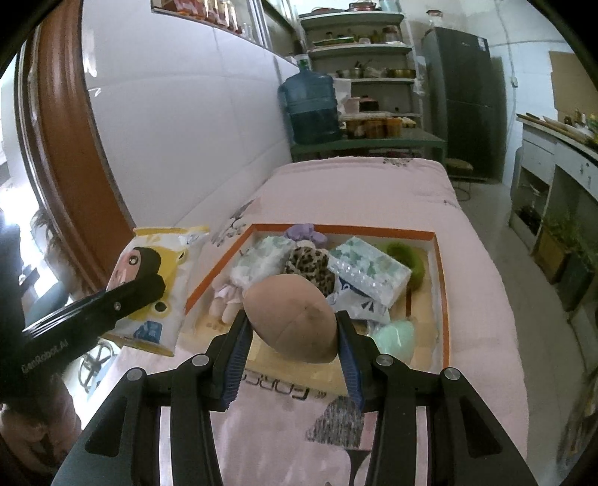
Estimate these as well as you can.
Operator: The surface at (212, 326) closer than the surface at (383, 132)?
Robot: yes
Operator: Find the depth of the surface at (356, 374). (in millimeters) Leave out the unit.
Robot: 74
Operator: what depth is the surface at (449, 175) at
(in millimeters) Leave out the unit.
Robot: 1667
Operator: distance camera the surface at (379, 81)
(in millimeters) Leave out the unit.
Robot: 1556
Operator: Next, the distance between the surface at (212, 326) and the surface at (383, 132). (in millimeters) Leave out the unit.
Robot: 1137
Operator: Say the depth of the surface at (240, 441). (in millimeters) Leave out the unit.
Robot: 155
Operator: What is the distance between the camera and the surface at (182, 258)? (in millimeters) Leave out the unit.
Robot: 156
